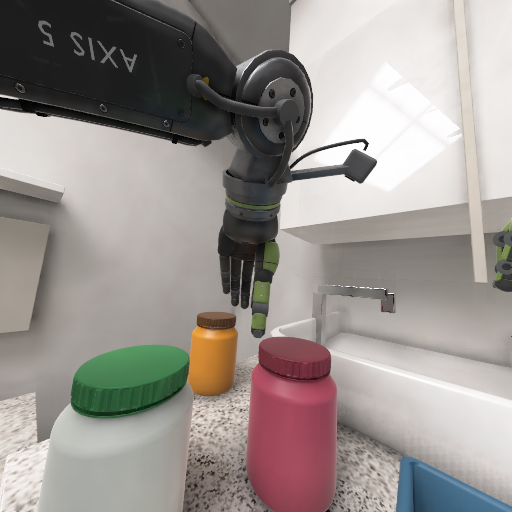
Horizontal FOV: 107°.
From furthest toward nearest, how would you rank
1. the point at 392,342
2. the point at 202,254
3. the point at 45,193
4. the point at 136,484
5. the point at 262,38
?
1. the point at 262,38
2. the point at 202,254
3. the point at 392,342
4. the point at 45,193
5. the point at 136,484

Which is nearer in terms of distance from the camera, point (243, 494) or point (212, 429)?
point (243, 494)

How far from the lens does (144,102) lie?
0.112 metres

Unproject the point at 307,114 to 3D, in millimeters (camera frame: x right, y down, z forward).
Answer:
(39, -108, 145)

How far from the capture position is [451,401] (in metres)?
0.214

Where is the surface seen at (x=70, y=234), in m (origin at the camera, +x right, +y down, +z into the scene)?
(-0.610, -0.071, 0.621)

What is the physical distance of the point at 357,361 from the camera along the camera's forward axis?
0.279 m

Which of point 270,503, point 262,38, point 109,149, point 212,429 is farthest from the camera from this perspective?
point 262,38

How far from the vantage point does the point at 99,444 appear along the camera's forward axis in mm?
115

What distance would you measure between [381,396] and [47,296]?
34.37 inches

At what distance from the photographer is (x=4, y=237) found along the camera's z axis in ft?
1.625

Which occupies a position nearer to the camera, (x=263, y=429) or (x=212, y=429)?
(x=263, y=429)

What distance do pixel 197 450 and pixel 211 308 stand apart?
0.837 m

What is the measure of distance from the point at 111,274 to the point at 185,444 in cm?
73.5

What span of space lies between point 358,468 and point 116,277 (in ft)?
2.724

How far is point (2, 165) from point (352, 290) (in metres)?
1.030

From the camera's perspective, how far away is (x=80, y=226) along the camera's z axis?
64.1 cm

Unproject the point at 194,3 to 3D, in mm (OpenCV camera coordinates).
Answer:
(-324, -1330, 995)

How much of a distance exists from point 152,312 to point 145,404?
2.567 ft

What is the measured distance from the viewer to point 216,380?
32.8cm

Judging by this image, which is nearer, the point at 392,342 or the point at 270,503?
the point at 270,503

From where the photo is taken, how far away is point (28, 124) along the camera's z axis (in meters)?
0.560

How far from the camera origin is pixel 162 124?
0.402 feet
